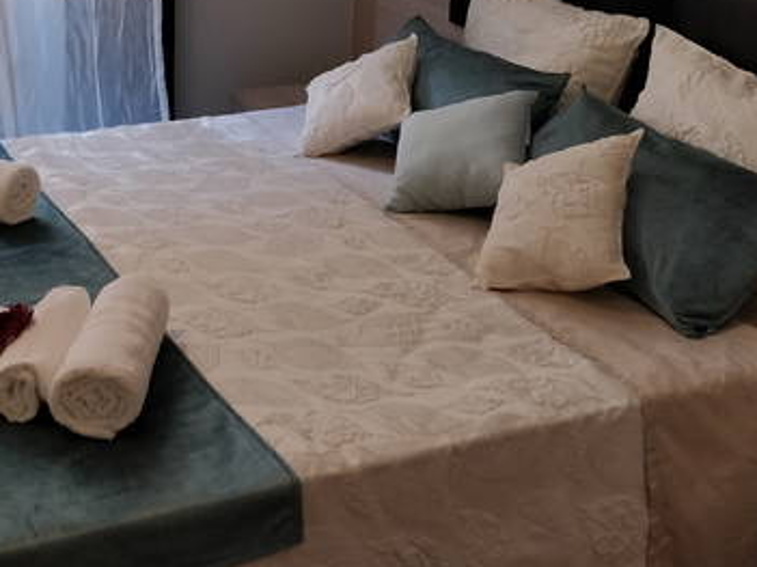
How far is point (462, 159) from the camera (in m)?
2.467
